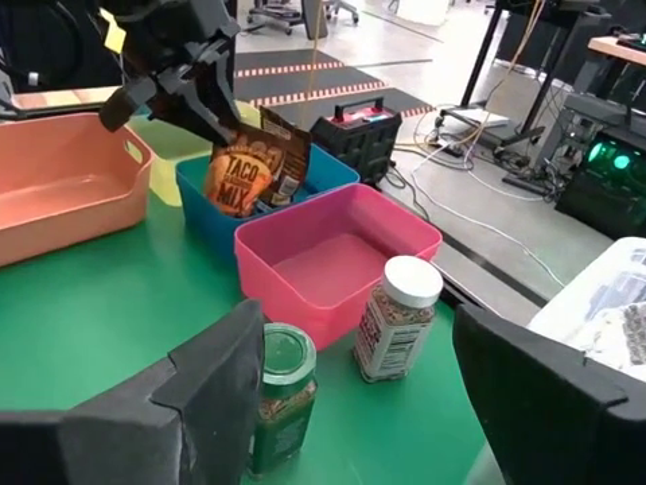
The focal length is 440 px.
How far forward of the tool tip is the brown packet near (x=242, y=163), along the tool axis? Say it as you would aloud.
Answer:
Three hundred sixty-five millimetres.
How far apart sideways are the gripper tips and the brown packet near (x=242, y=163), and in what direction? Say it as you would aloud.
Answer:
Ninety-six millimetres to the left.
